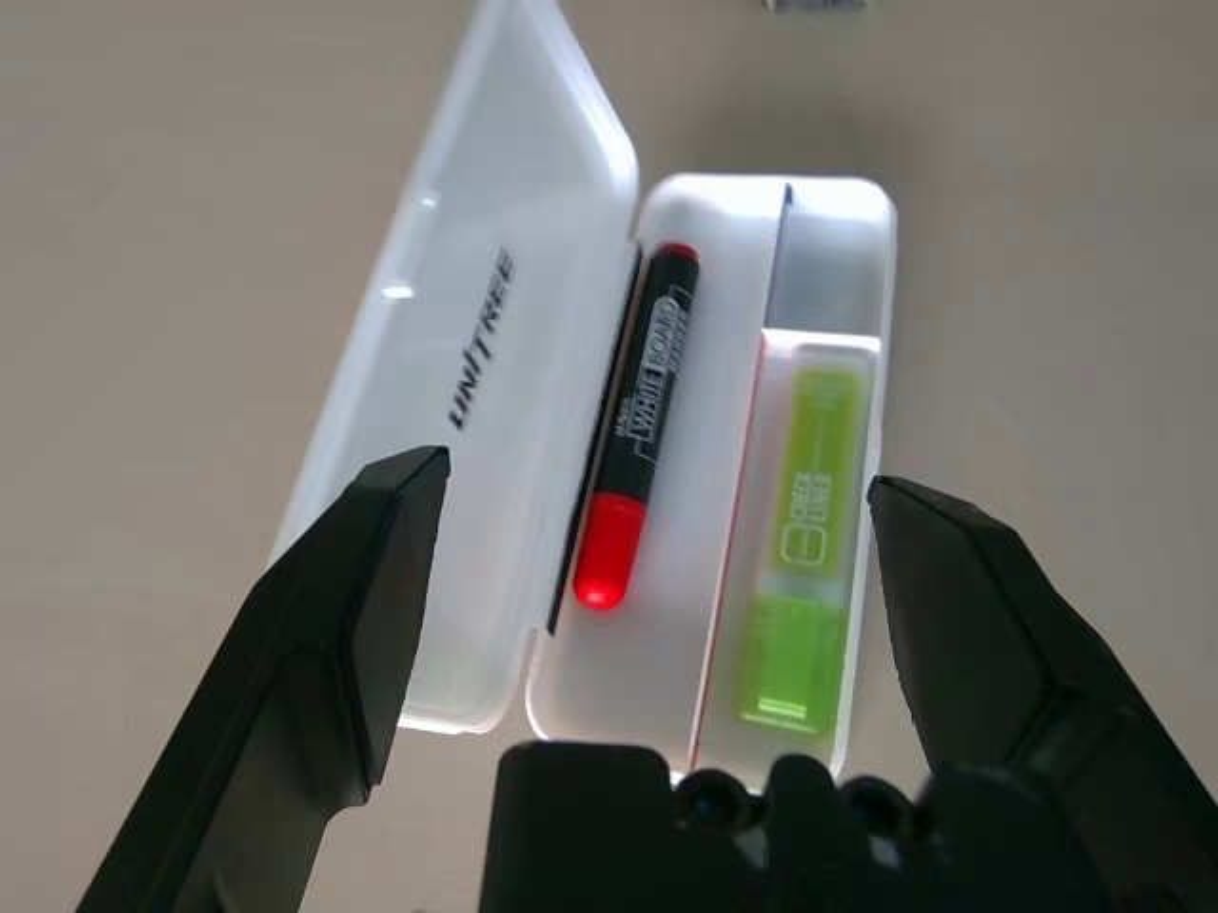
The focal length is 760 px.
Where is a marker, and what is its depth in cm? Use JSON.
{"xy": [653, 350], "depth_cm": 24.3}
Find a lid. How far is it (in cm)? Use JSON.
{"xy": [480, 347], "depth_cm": 20.6}
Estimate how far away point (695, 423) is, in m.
0.24
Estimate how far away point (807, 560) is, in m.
0.21
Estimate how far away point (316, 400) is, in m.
0.29
